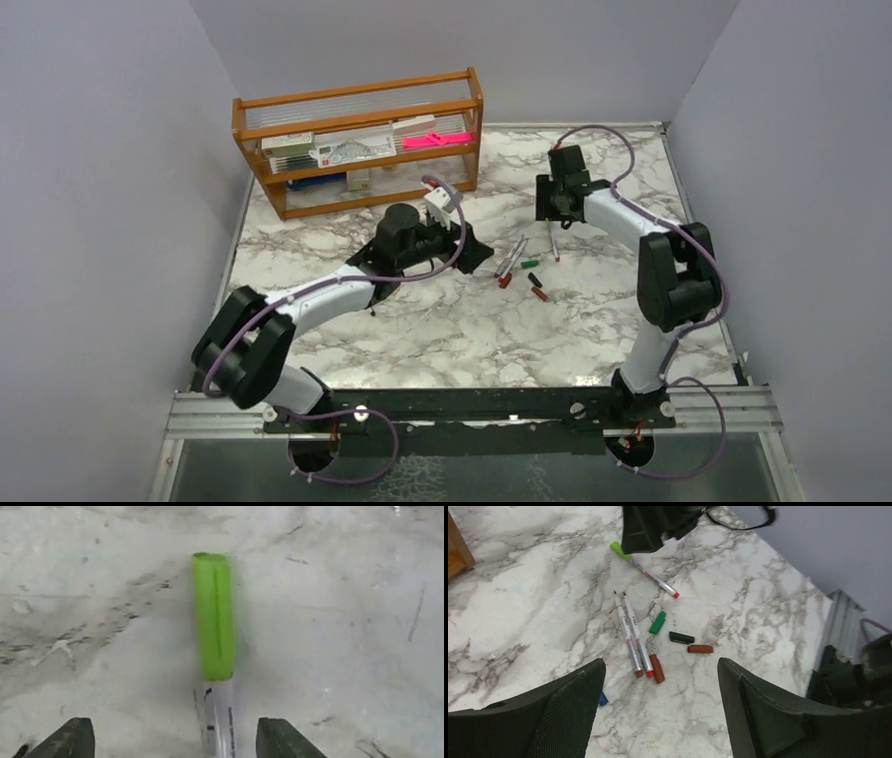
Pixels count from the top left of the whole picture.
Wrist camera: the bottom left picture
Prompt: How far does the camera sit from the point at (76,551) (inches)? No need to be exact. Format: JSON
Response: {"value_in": 7}

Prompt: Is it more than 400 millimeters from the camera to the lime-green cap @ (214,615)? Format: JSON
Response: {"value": false}

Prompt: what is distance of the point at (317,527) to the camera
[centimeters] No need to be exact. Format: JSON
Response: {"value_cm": 19}

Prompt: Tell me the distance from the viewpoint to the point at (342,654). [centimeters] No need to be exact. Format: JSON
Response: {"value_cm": 20}

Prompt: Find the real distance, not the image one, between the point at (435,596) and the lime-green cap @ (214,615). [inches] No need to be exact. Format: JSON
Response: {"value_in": 3}

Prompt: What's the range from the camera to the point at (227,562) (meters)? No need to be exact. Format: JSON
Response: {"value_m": 0.18}

